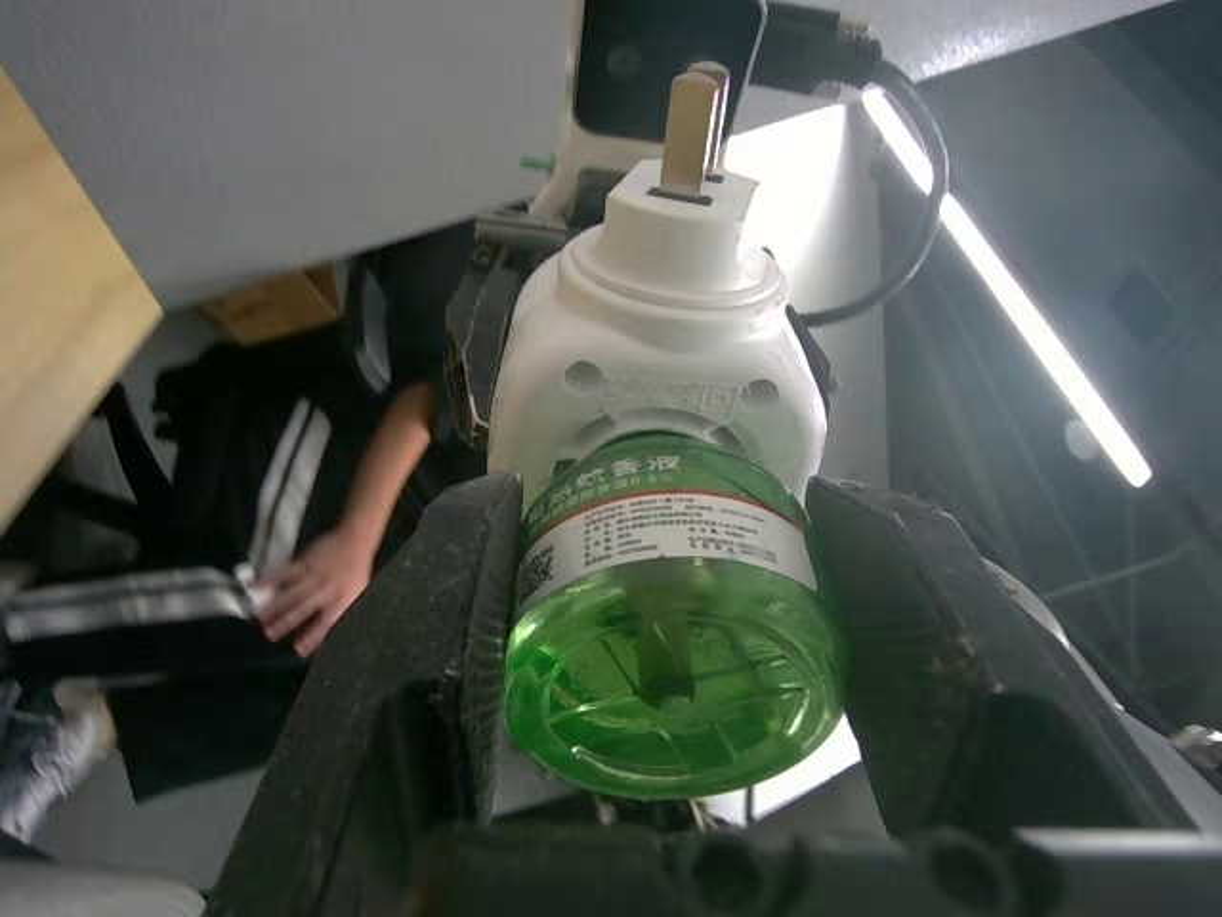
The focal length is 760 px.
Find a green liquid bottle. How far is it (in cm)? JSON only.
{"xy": [673, 663], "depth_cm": 8.4}
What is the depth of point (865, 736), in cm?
8.4
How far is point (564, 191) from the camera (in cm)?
21.4
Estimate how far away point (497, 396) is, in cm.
11.5
